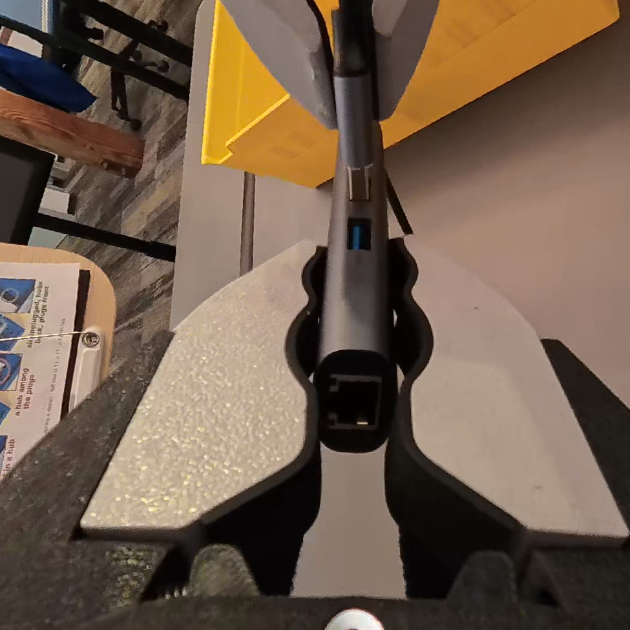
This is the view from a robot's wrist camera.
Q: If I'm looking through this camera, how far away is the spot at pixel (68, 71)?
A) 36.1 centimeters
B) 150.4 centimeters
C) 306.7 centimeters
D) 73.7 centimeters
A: C
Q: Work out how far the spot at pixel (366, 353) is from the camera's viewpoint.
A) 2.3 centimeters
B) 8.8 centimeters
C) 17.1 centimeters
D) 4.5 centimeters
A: B
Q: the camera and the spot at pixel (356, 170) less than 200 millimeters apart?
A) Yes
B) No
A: A
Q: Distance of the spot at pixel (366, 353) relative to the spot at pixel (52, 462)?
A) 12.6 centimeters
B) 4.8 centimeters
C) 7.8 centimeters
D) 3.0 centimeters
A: B
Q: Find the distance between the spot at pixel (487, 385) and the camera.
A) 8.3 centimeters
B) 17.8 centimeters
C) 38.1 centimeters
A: A
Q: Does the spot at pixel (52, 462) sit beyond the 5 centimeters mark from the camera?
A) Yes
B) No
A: A
